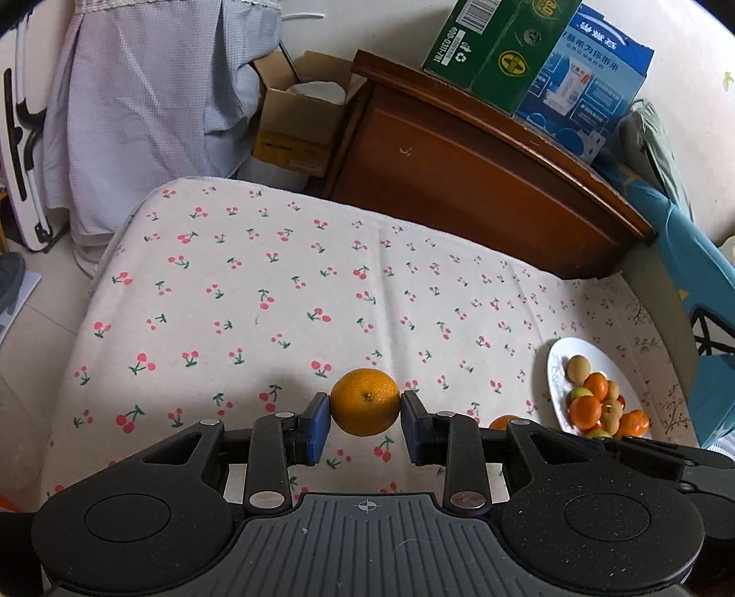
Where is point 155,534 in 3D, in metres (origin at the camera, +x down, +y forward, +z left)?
(0.039, 0.044, 0.039)

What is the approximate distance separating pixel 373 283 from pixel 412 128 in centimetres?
19.7

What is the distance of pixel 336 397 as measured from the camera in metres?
0.146

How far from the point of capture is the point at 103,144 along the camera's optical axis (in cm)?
34.1

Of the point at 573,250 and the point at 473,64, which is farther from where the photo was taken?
the point at 573,250

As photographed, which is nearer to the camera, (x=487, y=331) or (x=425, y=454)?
(x=425, y=454)

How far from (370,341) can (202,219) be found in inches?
7.08

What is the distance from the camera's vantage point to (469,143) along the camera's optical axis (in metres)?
0.351

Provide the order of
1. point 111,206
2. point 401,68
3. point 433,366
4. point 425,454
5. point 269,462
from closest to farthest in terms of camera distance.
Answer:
point 269,462
point 425,454
point 433,366
point 401,68
point 111,206

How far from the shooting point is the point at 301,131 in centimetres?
46.8

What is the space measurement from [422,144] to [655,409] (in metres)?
0.445

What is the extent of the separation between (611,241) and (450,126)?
30.2 cm

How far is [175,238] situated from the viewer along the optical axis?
24.3 cm

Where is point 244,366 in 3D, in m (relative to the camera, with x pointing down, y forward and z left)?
(0.031, 0.204, 0.078)

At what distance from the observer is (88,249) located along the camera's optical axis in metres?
0.497

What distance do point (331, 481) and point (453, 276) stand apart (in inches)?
9.62

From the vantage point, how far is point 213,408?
17.9cm

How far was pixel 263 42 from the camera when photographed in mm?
398

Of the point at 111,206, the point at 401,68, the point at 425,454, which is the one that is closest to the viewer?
the point at 425,454

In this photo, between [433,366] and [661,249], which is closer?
[433,366]

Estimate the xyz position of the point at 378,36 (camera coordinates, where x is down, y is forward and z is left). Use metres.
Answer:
(-0.610, 0.562, -0.020)

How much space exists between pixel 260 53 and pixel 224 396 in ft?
1.686

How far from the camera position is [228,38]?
12.56 inches
